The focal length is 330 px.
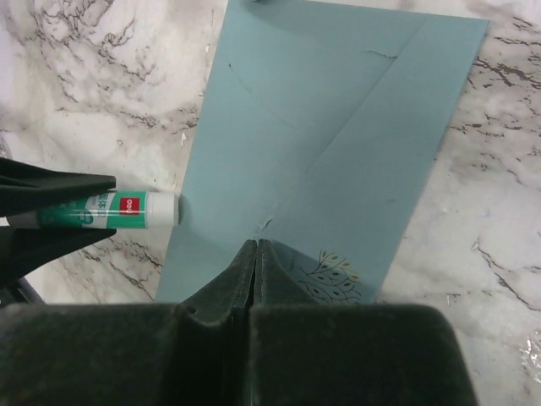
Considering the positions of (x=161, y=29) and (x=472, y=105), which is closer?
(x=472, y=105)

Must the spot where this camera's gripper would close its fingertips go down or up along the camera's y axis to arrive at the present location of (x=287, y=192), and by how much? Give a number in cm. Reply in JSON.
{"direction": "up", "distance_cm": 2.5}

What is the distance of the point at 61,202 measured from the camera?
0.143m

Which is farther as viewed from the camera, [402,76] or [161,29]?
[161,29]

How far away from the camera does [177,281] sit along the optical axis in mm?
183

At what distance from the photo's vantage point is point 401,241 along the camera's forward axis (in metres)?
0.126

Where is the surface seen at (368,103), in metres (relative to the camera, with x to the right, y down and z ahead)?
(0.037, -0.039, 0.128)

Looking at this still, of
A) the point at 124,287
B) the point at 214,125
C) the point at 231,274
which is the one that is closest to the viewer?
the point at 231,274

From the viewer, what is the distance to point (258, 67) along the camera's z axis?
0.491 ft

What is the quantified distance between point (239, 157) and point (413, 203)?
7.9 centimetres

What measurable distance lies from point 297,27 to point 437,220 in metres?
0.097

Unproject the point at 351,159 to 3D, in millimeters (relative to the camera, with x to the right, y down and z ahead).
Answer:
(31, -18, 133)

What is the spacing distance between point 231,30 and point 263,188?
0.250 feet

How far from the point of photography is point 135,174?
194 mm

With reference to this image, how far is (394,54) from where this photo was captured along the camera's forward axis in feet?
0.401

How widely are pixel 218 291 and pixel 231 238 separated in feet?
0.248

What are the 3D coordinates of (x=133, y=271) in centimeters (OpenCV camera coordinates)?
(-8.5, 4.0, 20.1)

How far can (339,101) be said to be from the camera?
133 mm

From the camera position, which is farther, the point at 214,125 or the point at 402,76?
the point at 214,125

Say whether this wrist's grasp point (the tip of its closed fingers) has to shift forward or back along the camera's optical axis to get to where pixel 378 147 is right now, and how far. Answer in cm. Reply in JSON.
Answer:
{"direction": "back", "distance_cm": 2.2}

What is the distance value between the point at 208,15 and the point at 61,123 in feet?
0.454

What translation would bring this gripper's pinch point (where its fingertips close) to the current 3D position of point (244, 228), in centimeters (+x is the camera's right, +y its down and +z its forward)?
(-0.8, -0.8, 1.0)

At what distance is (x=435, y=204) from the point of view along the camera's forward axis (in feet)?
0.391

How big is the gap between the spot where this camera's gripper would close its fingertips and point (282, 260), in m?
0.012

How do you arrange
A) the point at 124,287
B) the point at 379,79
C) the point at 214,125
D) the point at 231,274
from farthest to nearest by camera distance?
the point at 124,287, the point at 214,125, the point at 379,79, the point at 231,274

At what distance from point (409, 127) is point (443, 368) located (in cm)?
10.8

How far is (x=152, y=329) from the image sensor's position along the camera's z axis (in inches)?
1.27
